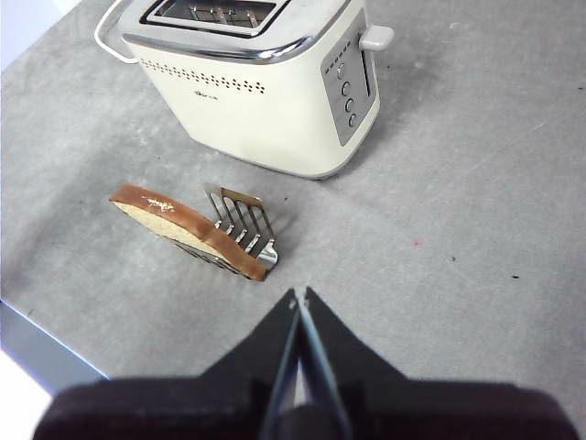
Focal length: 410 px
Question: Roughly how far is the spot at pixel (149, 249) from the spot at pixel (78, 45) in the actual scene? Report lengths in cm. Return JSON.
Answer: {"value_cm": 57.1}

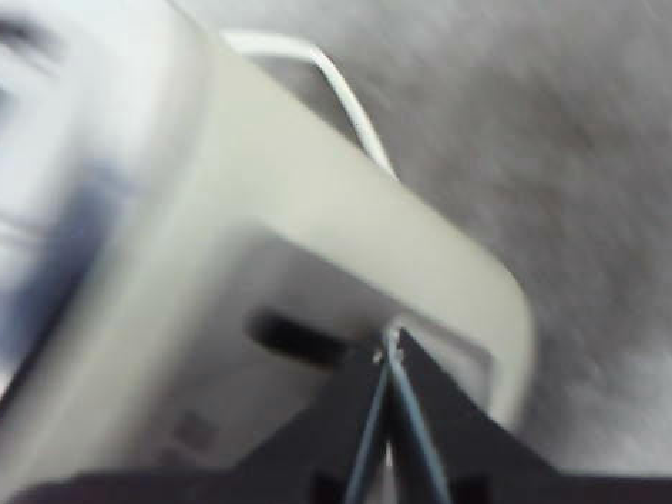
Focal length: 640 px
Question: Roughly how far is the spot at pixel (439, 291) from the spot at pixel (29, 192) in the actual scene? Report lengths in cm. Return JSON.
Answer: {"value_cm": 9.6}

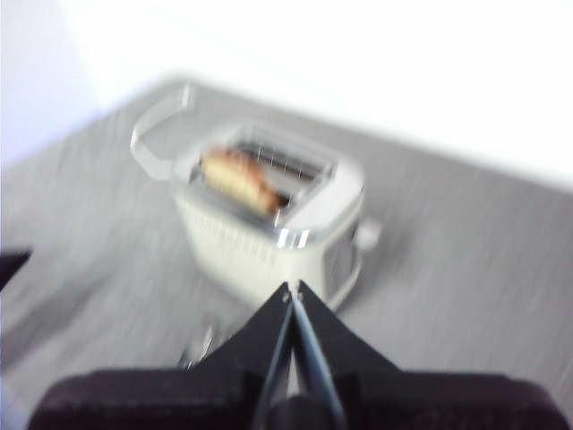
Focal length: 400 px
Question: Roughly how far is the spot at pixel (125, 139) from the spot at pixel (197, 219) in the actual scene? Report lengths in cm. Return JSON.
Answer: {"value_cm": 51.0}

